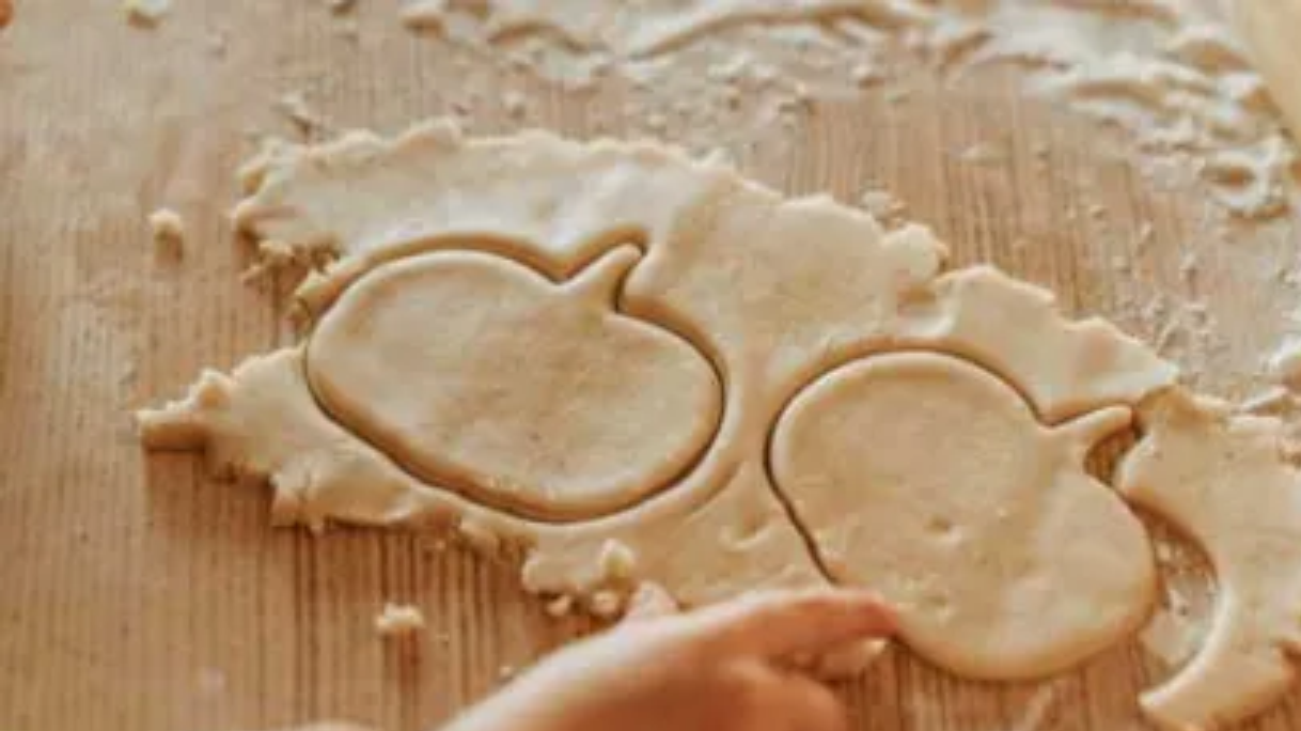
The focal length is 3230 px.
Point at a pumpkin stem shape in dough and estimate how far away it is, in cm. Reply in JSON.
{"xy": [514, 383], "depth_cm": 70.4}
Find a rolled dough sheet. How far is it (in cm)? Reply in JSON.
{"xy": [690, 440], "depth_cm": 69.6}
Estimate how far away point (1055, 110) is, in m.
0.777
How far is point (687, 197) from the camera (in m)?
0.739
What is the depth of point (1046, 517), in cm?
69.2
